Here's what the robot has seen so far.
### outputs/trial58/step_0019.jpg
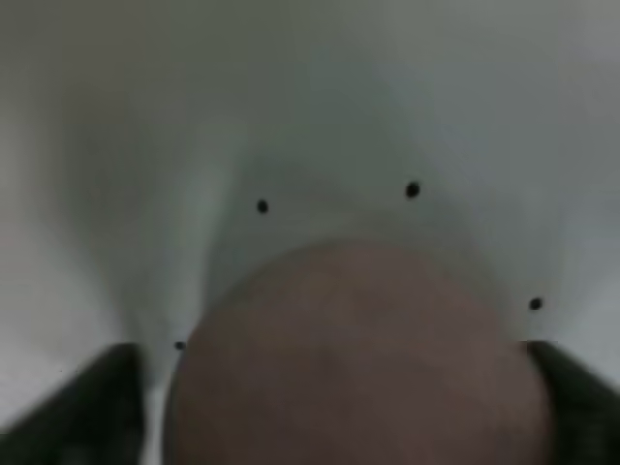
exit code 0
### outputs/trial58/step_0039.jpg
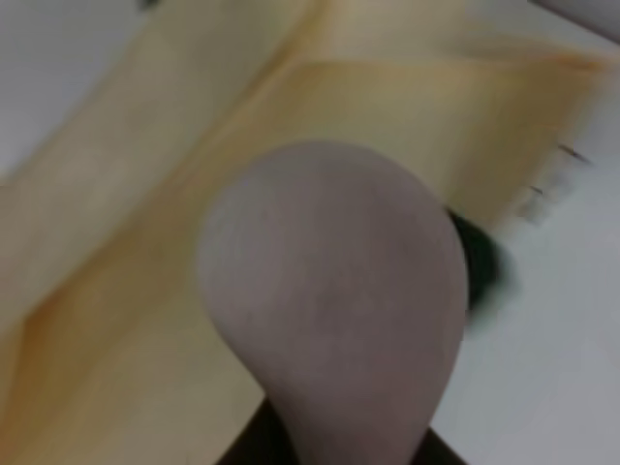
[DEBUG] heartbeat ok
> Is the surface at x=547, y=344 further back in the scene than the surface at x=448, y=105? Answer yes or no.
No
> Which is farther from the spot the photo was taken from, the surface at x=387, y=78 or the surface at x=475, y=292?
The surface at x=387, y=78
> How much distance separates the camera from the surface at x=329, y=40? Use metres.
0.367 metres
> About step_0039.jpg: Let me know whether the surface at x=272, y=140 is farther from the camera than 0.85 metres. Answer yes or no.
No
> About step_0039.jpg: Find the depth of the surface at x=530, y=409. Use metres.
0.274 metres
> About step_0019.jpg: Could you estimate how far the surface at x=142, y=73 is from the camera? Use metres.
0.096 metres
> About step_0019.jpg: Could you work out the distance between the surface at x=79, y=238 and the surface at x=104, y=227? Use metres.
0.005 metres
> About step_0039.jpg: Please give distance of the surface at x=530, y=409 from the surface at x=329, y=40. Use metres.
0.239 metres
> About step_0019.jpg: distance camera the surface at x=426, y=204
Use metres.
0.103 metres
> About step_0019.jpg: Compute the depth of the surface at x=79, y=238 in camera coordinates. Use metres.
0.102 metres
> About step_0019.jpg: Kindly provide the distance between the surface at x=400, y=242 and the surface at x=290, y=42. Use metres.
0.039 metres
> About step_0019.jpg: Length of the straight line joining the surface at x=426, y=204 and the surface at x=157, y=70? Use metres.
0.050 metres
